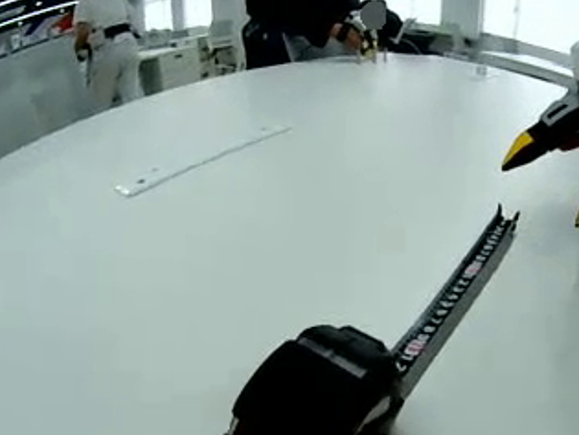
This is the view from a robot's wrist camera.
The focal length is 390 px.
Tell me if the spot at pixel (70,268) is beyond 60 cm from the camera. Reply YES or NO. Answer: NO.
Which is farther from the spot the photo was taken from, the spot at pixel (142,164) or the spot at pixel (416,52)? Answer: The spot at pixel (416,52).
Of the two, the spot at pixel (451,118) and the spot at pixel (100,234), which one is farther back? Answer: The spot at pixel (451,118).
